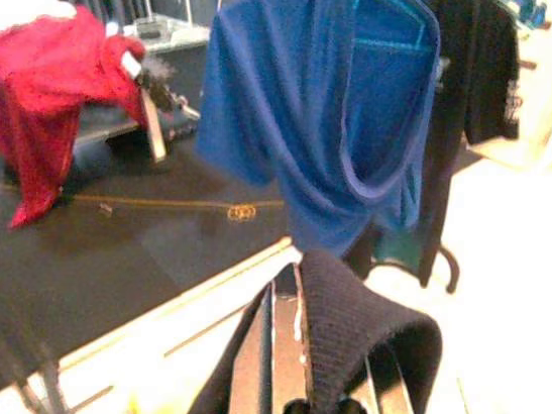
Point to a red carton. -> There isn't a red carton in this view.
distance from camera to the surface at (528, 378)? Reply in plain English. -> The distance between the camera and the surface at (528, 378) comes out to 93.8 cm.
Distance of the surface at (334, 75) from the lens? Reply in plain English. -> The surface at (334, 75) is at a depth of 60.2 cm.
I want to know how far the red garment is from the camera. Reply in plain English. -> The depth at the red garment is 128.7 cm.
